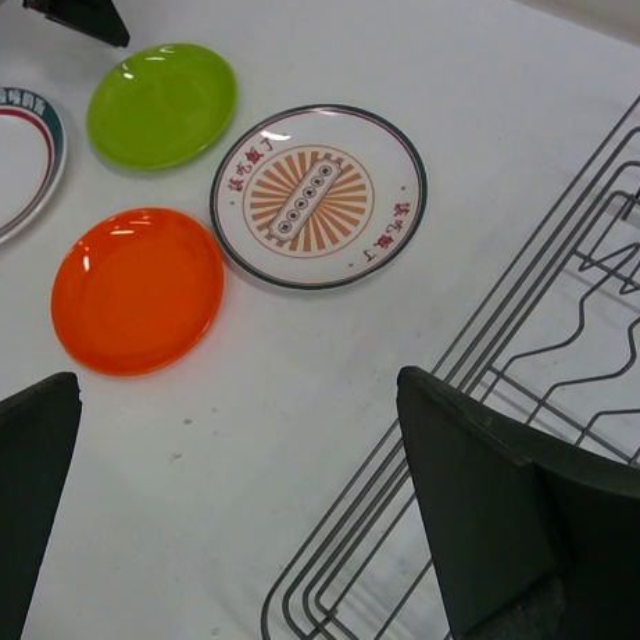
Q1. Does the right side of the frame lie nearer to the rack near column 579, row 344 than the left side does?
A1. yes

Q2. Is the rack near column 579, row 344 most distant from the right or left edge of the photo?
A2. left

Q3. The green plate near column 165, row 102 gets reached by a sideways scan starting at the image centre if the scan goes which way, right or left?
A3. left

